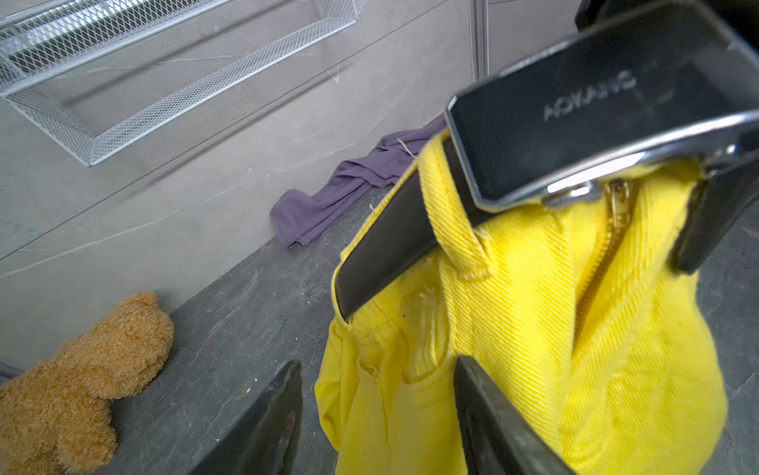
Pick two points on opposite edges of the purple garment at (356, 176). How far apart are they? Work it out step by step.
Real size ≈ 43.5 cm
Edge pixels: (275, 233), (430, 125)
Size in the image = √((430 - 275)² + (233 - 125)²) = 189 px
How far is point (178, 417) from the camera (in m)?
0.383
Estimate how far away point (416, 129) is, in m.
0.675
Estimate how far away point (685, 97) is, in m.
0.062
